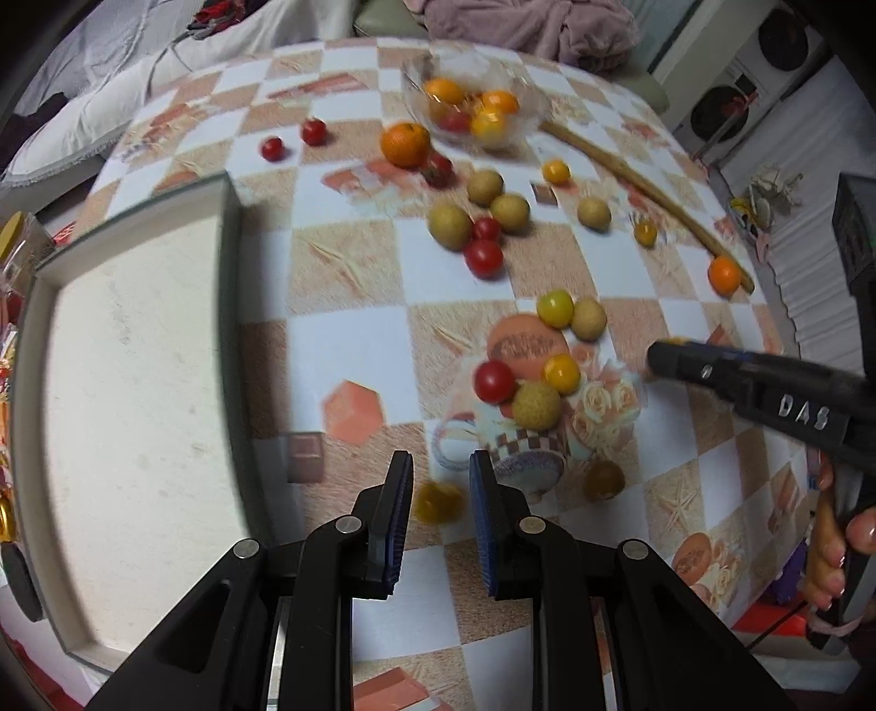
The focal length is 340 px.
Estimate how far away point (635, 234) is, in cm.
23.6
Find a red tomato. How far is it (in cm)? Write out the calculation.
Position in the image: (494, 383)
Opposite edges: (494, 360), (494, 404)
Apparent size = 404 − 360 = 44 px
True size ≈ 2.2 cm
Distance from the camera = focal length × true size ÷ apparent size = 340 × 2.2 ÷ 44 = 17.0 cm
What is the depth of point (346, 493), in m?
0.152
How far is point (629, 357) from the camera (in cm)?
20.3
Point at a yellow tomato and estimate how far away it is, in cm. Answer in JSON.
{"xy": [561, 373], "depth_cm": 17.0}
